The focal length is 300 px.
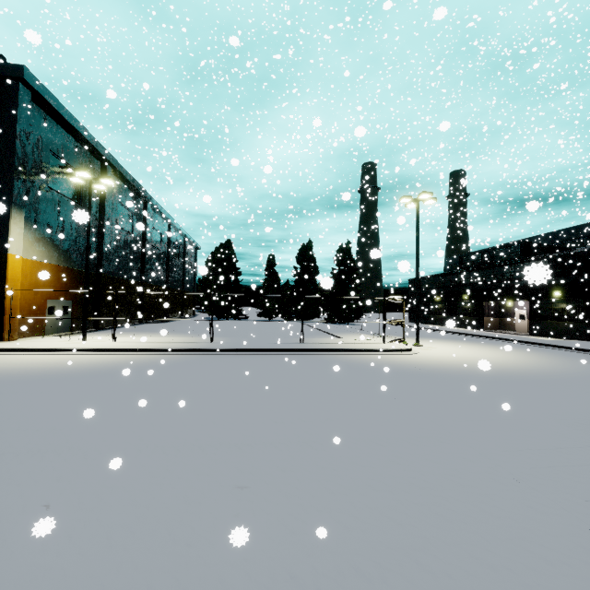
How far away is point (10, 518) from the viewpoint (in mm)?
3479

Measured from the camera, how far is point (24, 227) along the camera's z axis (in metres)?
18.3

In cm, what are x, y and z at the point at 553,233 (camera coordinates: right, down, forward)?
(5076, -1203, 5791)

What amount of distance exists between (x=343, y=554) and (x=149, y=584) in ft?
6.12

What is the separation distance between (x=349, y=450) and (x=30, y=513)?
14.9 feet

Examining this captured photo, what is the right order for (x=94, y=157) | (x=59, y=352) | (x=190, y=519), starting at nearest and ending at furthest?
(x=190, y=519) → (x=59, y=352) → (x=94, y=157)

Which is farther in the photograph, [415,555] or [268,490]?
[268,490]

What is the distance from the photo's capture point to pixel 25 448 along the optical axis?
202 inches

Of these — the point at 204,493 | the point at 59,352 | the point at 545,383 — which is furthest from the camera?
the point at 59,352

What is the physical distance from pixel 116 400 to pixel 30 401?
2.10m

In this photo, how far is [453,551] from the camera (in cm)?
312

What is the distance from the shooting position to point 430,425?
651 cm

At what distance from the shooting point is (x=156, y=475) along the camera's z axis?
14.4 feet

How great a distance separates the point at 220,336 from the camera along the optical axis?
2347cm

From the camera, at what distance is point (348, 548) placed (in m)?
3.13

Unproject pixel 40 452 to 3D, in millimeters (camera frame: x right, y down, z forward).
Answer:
(-4341, 2677, 5023)

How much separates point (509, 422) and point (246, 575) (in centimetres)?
673

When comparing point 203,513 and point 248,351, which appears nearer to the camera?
point 203,513

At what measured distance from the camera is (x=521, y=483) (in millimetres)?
4391

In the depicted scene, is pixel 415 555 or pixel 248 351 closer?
pixel 415 555

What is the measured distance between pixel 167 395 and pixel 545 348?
24.7 m

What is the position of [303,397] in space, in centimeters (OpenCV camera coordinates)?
(25, 290, 833)

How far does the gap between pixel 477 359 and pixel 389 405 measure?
10545 millimetres
